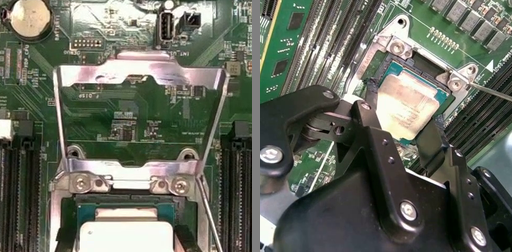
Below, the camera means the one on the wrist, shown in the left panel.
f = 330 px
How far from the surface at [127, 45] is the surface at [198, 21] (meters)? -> 0.035
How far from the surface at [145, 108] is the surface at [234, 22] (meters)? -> 0.062
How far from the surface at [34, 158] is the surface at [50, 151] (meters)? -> 0.009
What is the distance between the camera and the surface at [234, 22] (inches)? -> 6.5
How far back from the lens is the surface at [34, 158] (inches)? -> 6.3
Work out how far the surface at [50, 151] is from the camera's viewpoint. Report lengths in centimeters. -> 16.1
